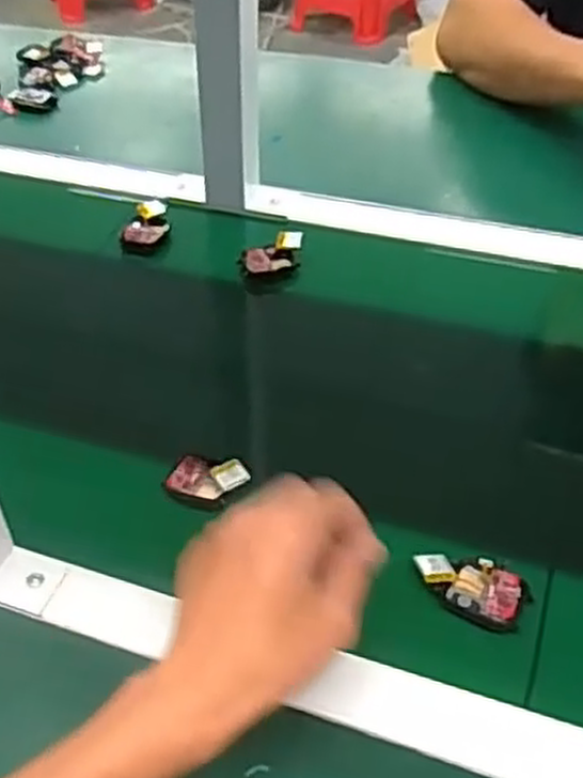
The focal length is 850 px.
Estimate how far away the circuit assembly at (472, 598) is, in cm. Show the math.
Endpoints: (414, 557), (523, 612)
Actual span ≈ 7.0 cm
Span in the image = √((523 − 414)² + (612 − 557)²) = 122 px
Distance from the camera = focal length × actual span ÷ span in the image = 850 × 7.0 ÷ 122 = 48.8 cm
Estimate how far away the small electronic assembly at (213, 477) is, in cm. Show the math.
Endpoints: (166, 477), (250, 483)
Actual span ≈ 5.5 cm
Span in the image = √((250 − 166)² + (483 − 477)²) = 84 px
Distance from the camera = focal length × actual span ÷ span in the image = 850 × 5.5 ÷ 84 = 55.7 cm
